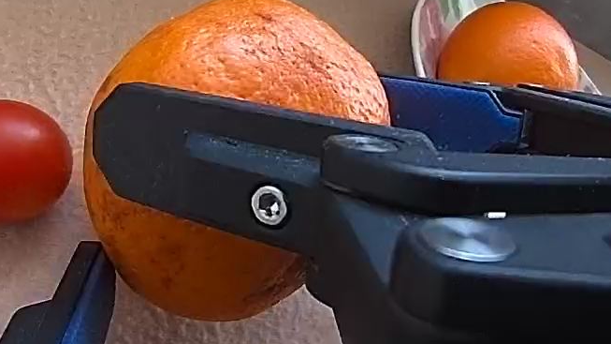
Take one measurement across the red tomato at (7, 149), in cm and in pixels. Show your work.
Physical size ~ 3.0 cm
Edges: (7, 99), (7, 225)
Size in the image = 225 - 99 = 126 px
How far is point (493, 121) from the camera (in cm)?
13.1
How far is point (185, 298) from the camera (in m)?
0.106
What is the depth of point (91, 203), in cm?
11.0
